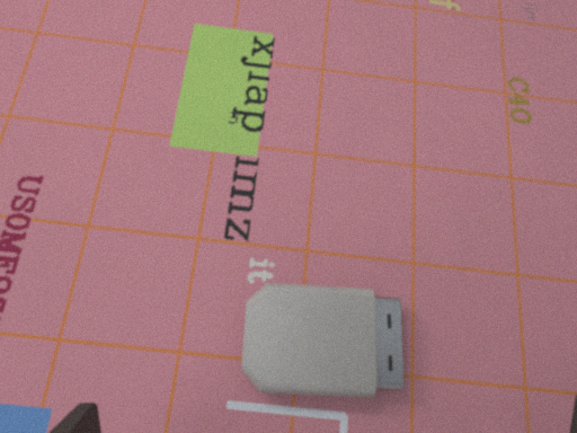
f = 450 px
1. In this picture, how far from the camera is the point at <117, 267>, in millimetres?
About 144 mm.
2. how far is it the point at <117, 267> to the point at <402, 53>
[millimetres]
About 133 mm.
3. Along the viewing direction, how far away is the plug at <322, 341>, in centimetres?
About 13.3 cm.
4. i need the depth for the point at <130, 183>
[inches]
About 6.1 in.
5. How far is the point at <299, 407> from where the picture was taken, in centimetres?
About 13.5 cm.
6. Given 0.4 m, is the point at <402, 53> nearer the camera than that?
Yes.
